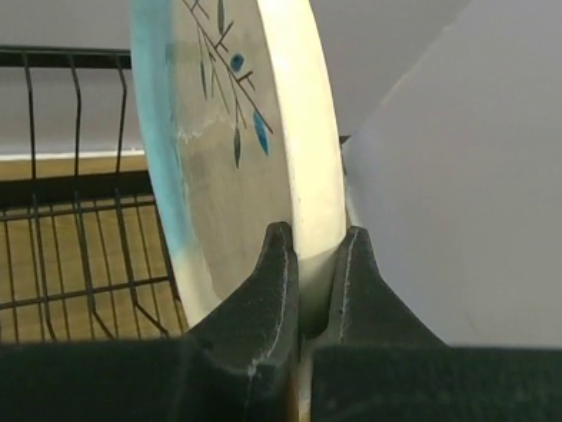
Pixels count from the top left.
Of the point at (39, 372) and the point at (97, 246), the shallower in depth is the point at (39, 372).
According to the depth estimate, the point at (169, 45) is ten inches from the camera.
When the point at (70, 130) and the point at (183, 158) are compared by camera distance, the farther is the point at (70, 130).
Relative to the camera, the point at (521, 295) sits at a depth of nineteen inches.
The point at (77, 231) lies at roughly twenty-one inches from the camera.
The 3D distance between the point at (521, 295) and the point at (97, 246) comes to fifteen inches.
